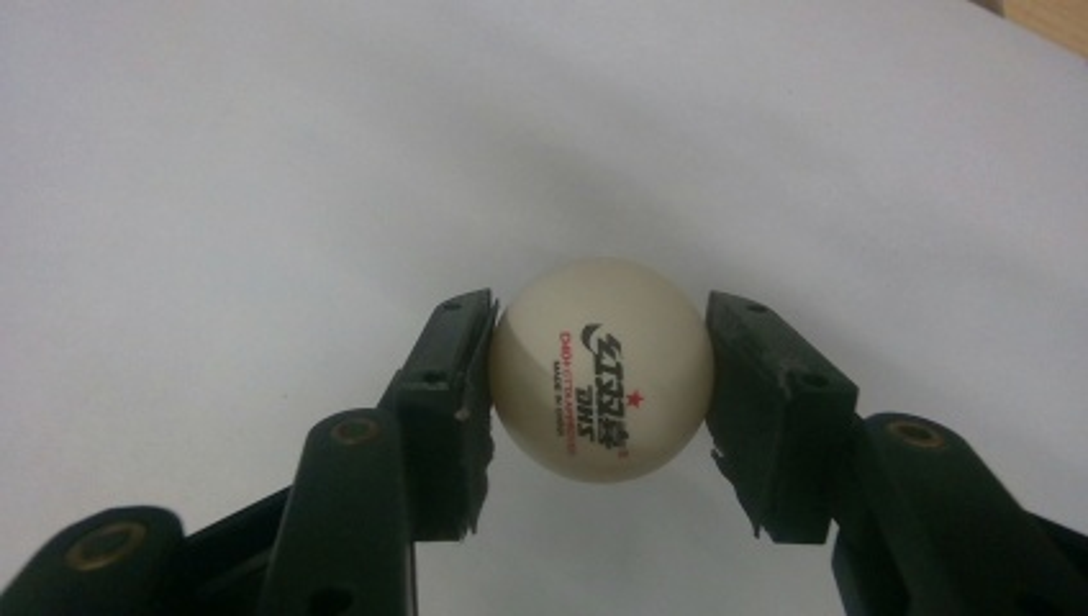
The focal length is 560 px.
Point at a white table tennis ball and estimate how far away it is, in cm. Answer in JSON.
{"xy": [601, 358], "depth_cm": 7.2}
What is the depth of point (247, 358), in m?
0.173
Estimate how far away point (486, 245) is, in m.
0.181
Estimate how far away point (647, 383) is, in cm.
7.3
